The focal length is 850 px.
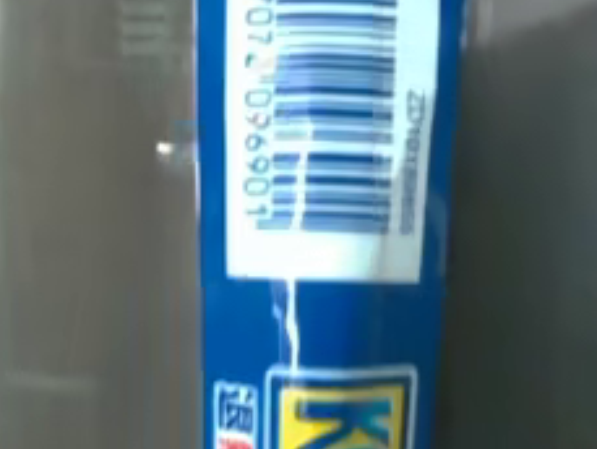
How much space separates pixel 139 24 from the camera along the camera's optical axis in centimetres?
17.6

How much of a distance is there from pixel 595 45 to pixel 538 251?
45mm

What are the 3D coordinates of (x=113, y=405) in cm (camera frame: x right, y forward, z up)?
(-4.0, 17.8, -3.9)

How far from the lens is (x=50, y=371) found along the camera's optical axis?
0.176 m

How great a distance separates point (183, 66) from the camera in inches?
6.99

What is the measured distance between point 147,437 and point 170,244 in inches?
1.66

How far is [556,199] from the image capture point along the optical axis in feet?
0.622

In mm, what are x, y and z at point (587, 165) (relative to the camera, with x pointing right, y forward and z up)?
(61, 190, 12)

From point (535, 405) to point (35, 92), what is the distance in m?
0.127

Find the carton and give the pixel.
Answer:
(334,178)

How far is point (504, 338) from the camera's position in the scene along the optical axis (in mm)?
189

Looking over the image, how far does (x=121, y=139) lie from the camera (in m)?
0.176

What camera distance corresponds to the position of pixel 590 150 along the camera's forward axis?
19.0 centimetres

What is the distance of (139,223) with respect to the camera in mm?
177
